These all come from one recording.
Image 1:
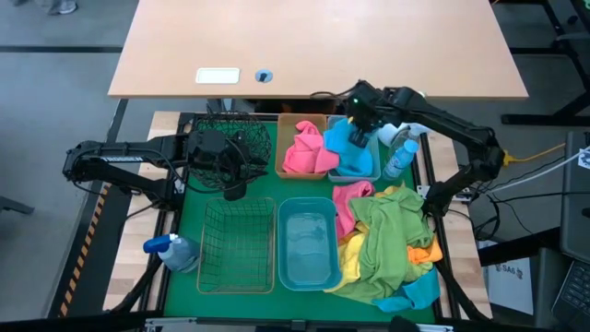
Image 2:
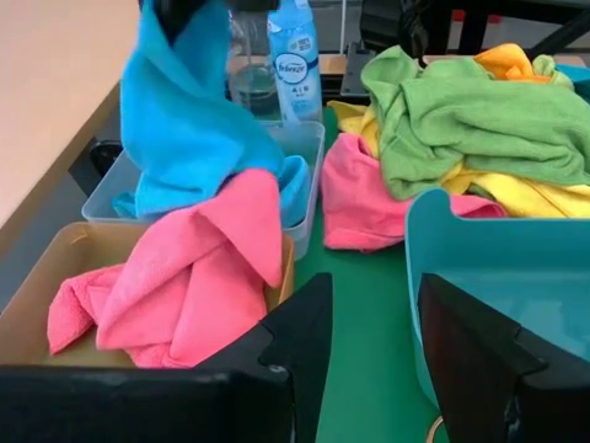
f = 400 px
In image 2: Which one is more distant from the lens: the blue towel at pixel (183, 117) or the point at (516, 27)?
the point at (516, 27)
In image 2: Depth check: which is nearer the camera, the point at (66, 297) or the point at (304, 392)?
the point at (304, 392)
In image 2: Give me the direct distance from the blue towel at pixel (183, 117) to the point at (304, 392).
about 0.332 m
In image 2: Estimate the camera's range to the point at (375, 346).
about 0.379 m
